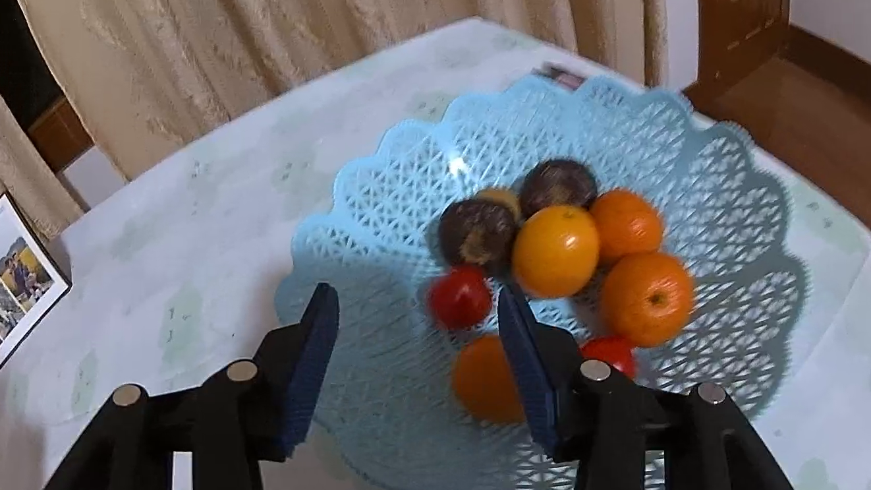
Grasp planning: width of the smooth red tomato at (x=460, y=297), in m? 0.025m.
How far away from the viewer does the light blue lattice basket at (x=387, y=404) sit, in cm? 13.4cm.
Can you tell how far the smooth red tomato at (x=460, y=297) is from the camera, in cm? 15.1cm.
